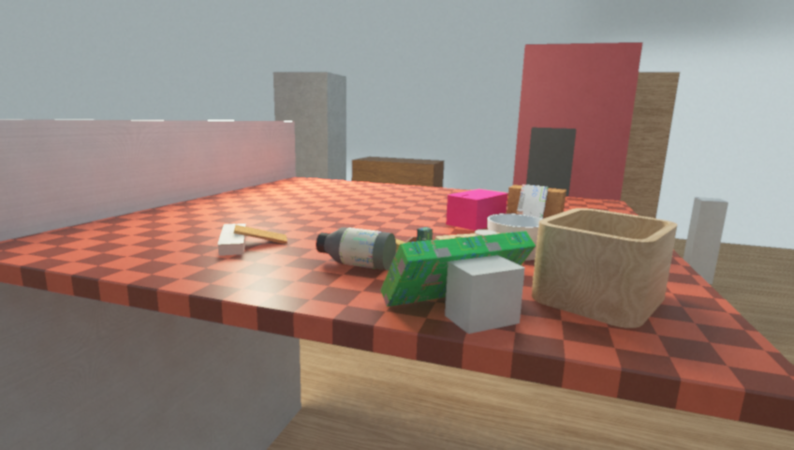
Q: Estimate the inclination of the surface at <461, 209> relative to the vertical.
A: 0 deg
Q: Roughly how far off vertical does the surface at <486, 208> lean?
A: 0 deg
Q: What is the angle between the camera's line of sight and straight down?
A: 77 deg
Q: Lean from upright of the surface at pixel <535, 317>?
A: 90 deg
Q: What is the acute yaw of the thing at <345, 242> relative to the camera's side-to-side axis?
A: 20 deg
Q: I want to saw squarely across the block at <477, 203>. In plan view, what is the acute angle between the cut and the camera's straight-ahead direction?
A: 48 deg
